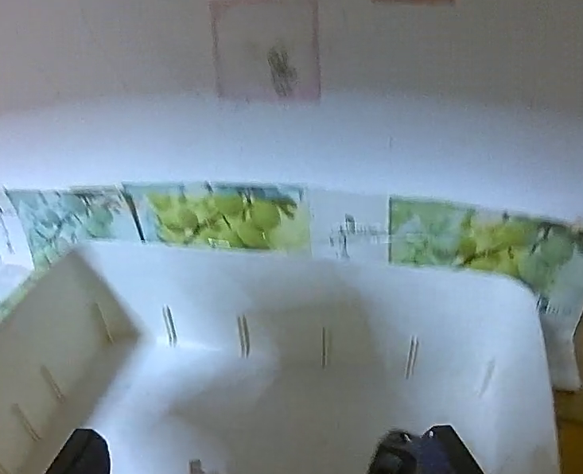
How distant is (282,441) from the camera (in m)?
0.278

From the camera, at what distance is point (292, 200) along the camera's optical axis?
349mm

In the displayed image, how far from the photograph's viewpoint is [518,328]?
256 millimetres

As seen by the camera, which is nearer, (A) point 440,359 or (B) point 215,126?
(A) point 440,359

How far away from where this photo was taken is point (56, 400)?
30.3cm

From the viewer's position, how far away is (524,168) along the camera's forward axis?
286 millimetres

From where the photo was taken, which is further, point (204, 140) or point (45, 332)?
point (204, 140)

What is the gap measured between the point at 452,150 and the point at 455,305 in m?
0.097

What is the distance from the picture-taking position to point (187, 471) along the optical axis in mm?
262

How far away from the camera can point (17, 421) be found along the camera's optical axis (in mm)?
263

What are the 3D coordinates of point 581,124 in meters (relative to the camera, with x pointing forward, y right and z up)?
(0.260, 0.178, 0.075)

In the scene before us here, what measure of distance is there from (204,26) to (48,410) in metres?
0.281

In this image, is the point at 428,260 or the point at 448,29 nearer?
the point at 448,29

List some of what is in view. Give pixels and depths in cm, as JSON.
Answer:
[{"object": "white bin", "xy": [513, 378], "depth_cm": 24.9}]

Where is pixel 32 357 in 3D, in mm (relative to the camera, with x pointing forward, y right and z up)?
(283, -170, -75)

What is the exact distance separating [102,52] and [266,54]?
0.129m

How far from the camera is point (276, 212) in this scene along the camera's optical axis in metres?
0.359

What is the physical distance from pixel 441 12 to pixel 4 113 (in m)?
0.368
